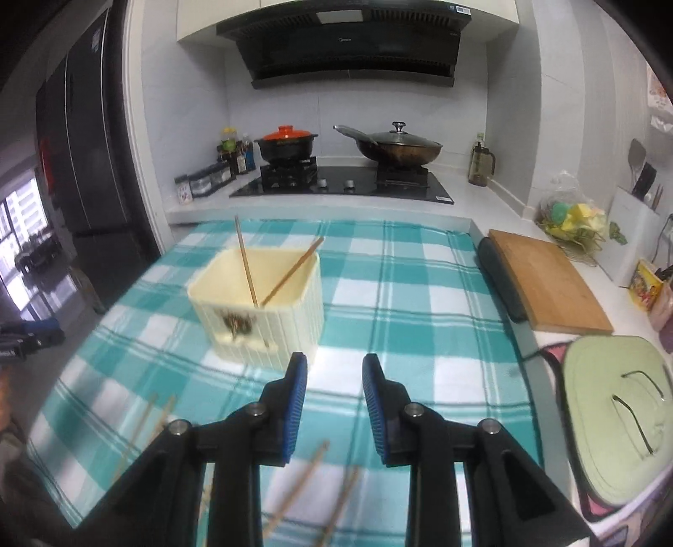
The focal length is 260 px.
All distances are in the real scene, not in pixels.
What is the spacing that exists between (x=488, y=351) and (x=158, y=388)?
0.528m

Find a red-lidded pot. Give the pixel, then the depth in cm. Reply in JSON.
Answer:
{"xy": [286, 141], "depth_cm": 80.5}

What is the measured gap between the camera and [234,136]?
41.30 inches

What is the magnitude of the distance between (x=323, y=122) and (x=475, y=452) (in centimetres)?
128.4

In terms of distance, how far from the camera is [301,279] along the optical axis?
367 millimetres

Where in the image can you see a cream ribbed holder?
(260, 306)

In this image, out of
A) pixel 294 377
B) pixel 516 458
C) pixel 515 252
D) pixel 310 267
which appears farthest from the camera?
pixel 515 252

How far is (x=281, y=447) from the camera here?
6.4 cm

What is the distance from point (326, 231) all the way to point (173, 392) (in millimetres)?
526

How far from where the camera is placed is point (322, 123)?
1030mm

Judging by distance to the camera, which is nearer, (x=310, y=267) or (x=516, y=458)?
(x=516, y=458)

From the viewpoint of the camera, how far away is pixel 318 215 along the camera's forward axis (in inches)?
28.05

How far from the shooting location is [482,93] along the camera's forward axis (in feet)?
2.495

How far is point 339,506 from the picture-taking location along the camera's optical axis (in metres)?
0.205

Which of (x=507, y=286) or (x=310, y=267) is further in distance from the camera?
(x=507, y=286)

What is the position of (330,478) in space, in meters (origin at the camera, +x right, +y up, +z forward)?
(-0.002, -0.208, 0.234)

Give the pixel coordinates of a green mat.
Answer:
(617, 413)

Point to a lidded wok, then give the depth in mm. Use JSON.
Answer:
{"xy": [396, 145], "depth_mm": 698}

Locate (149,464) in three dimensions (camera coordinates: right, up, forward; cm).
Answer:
(-5.1, -4.8, 4.6)

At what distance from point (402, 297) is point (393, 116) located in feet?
3.112

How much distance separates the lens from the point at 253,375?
1.139 feet

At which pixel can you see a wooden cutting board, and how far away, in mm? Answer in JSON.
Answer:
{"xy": [547, 282], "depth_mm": 355}
